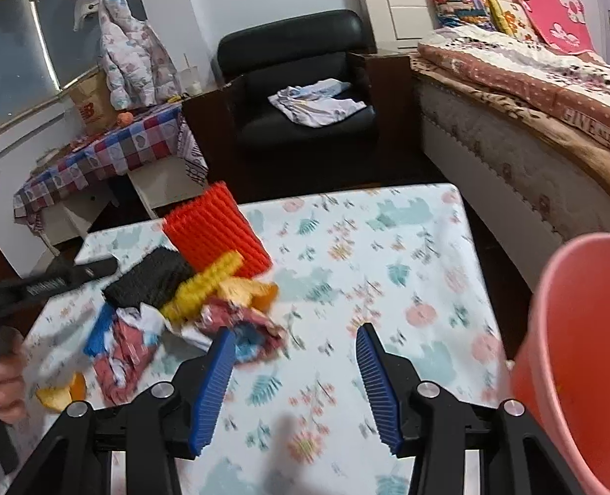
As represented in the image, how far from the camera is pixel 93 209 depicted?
5.037 feet

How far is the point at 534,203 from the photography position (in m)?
0.524

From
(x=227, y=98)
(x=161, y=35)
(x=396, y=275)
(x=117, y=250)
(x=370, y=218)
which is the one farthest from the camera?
(x=161, y=35)

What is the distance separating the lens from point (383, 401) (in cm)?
8.0

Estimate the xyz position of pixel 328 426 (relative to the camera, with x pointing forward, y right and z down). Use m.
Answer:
(0.157, 0.015, 0.105)

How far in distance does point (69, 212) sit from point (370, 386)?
1.835m

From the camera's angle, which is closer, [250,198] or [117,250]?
[117,250]

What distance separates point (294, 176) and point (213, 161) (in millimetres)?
337

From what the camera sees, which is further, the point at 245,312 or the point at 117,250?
the point at 117,250

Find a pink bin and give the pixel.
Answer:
[600, 373]

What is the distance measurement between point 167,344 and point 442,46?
1295 millimetres

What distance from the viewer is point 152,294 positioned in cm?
23.6

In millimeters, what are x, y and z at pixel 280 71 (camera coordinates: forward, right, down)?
(1336, -115, -880)

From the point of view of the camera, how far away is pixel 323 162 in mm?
1162

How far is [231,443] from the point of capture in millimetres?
156

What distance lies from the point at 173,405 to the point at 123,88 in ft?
5.299

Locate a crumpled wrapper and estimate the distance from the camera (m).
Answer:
(245, 329), 0.201 m

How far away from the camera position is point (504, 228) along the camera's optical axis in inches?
26.74

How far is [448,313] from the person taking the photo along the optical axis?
0.640 ft
